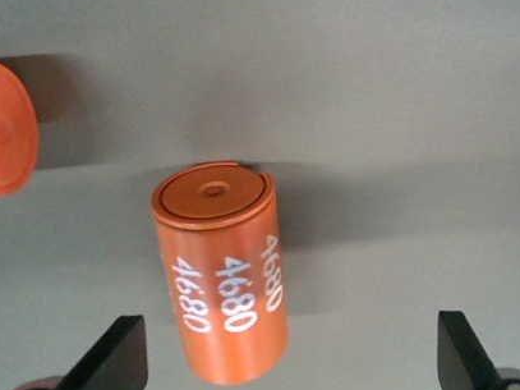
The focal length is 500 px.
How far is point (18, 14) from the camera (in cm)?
17.3
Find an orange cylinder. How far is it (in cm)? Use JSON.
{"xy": [221, 274], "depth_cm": 17.5}
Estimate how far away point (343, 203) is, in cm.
21.6
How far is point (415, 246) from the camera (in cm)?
22.9
